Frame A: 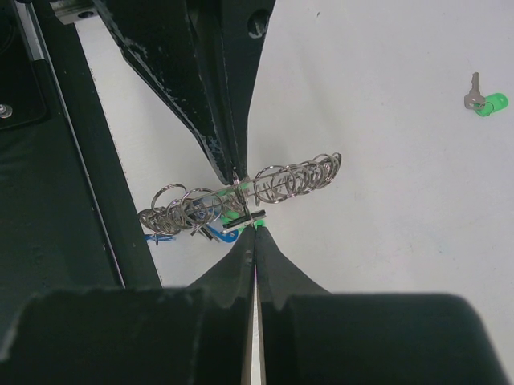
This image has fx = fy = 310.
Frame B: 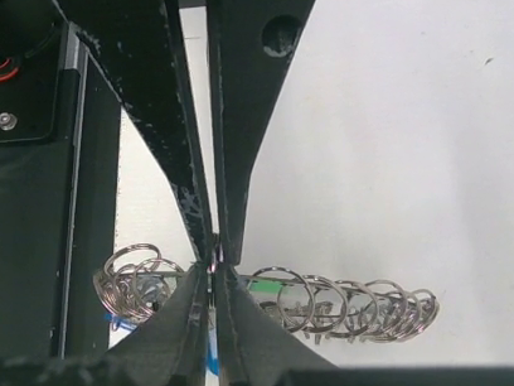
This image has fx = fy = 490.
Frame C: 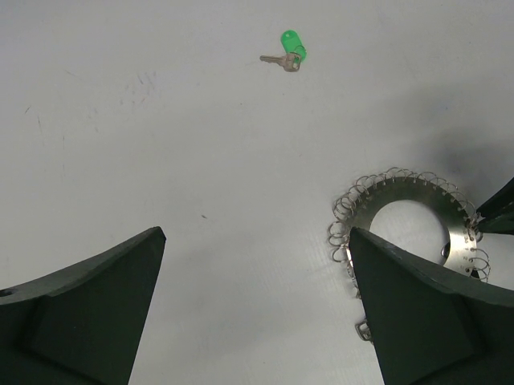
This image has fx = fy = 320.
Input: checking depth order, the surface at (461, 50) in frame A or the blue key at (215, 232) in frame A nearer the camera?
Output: the blue key at (215, 232) in frame A
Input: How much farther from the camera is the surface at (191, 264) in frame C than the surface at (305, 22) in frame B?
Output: 26.2cm
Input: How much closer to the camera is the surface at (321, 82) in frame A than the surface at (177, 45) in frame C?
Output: 5.8cm
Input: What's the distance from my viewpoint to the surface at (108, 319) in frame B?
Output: about 31.3cm
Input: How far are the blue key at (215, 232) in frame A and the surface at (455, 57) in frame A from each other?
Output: about 37.6cm
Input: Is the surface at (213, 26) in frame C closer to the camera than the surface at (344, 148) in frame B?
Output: no
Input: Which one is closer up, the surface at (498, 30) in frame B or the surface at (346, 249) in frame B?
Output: the surface at (346, 249) in frame B
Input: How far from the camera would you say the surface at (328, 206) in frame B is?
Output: about 33.3cm
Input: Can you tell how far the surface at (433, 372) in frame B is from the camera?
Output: about 3.4cm
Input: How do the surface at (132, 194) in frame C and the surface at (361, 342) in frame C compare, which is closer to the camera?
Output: the surface at (361, 342) in frame C
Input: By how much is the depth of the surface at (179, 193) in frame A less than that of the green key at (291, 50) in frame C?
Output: 8.0cm
